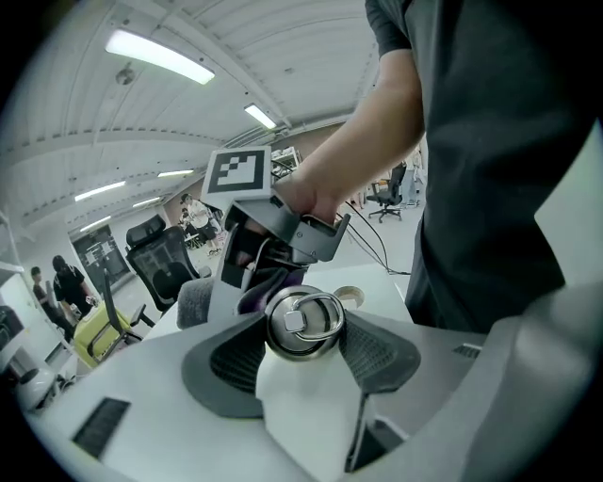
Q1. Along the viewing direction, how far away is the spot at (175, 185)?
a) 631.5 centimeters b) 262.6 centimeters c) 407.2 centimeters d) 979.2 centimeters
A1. c) 407.2 centimeters

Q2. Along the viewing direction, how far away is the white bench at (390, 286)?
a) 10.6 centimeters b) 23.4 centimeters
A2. b) 23.4 centimeters

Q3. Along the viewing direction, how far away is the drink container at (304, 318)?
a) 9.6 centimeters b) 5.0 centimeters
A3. a) 9.6 centimeters

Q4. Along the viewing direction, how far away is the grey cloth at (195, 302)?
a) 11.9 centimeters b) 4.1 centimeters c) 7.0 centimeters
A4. a) 11.9 centimeters

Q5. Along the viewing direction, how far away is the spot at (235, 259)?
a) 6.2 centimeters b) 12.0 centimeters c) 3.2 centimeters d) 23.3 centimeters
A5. b) 12.0 centimeters

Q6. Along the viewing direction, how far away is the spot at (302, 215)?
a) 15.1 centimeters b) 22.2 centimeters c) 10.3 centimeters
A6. a) 15.1 centimeters

